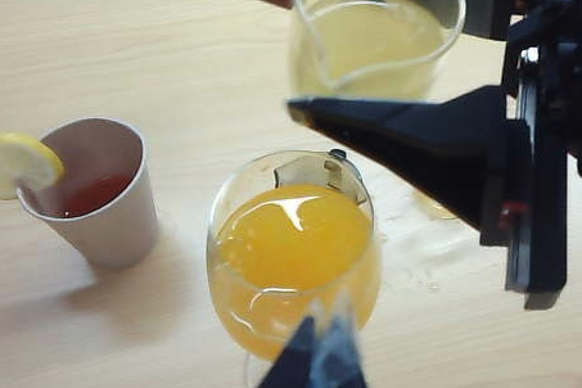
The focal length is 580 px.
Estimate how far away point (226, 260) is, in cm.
23.5
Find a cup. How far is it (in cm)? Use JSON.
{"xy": [371, 23], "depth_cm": 20.8}
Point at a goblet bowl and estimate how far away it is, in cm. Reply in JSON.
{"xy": [291, 249], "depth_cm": 23.9}
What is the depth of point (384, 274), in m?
0.429
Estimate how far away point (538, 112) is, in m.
0.193
